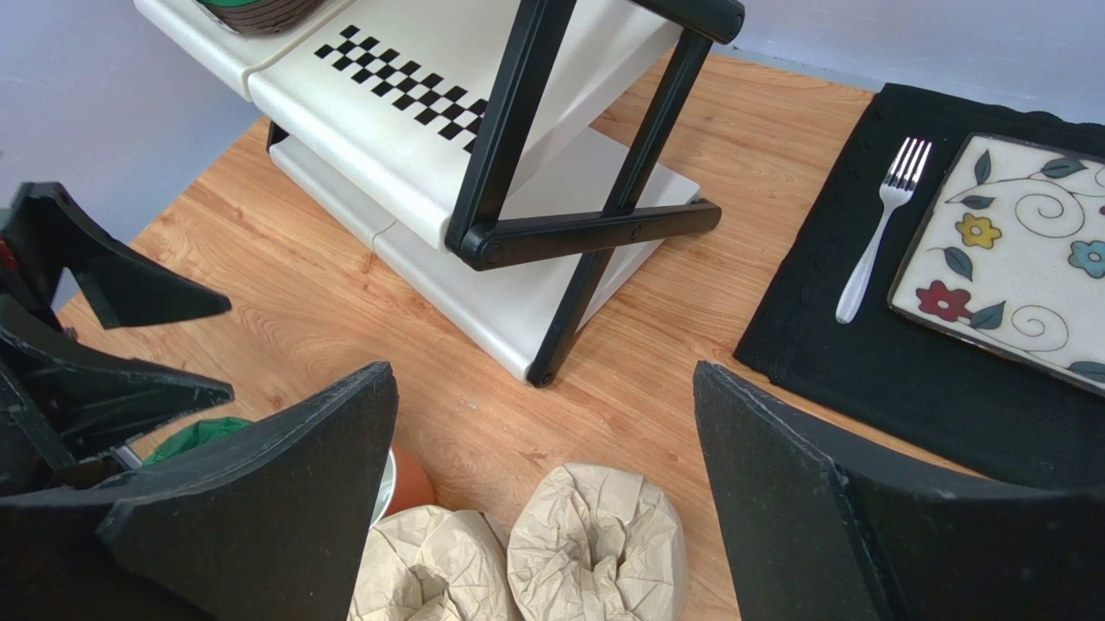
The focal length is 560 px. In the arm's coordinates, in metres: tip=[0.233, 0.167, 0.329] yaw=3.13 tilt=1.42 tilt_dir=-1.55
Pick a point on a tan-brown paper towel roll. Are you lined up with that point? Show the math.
Tan-brown paper towel roll: at (596, 553)
Where the gripper would land, going straight down: (608, 514)
Offset right in the image ~ -0.010 m
Offset up in the image ~ -0.017 m
Image right, in the arm's axes = (cos(yaw), sin(yaw)) = (cos(3.13), sin(3.13)) = (-1.000, 0.012)
Image up, in the arm's axes = (-sin(yaw), cos(yaw)) = (-0.012, -1.000)
Move = offset right * image right + offset up * image up = -0.010 * (-1.000, 0.012) + (-0.017) * (-0.012, -1.000) = (0.010, 0.017) m
Goal = tip + move = (0.233, 0.167) + (0.010, 0.017) = (0.243, 0.184) m
Distance to move = sqrt(0.010**2 + 0.017**2) = 0.01972 m
Lined up (within 0.02 m)? 0.01972 < 0.02, so yes
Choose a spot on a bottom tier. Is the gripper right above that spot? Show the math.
Bottom tier: at (501, 303)
Where the gripper would land, going straight down: (608, 514)
Offset right in the image ~ -0.095 m
Offset up in the image ~ 0.203 m
Image right, in the arm's axes = (cos(yaw), sin(yaw)) = (cos(3.13), sin(3.13)) = (-1.000, 0.012)
Image up, in the arm's axes = (-sin(yaw), cos(yaw)) = (-0.012, -1.000)
Move = offset right * image right + offset up * image up = -0.095 * (-1.000, 0.012) + 0.203 * (-0.012, -1.000) = (0.093, -0.204) m
Goal = tip + move = (0.233, 0.167) + (0.093, -0.204) = (0.326, -0.037) m
Distance to move = sqrt(0.093**2 + (-0.204)**2) = 0.224 m
Lined up (within 0.02 m)? 0.224 >= 0.02, so no
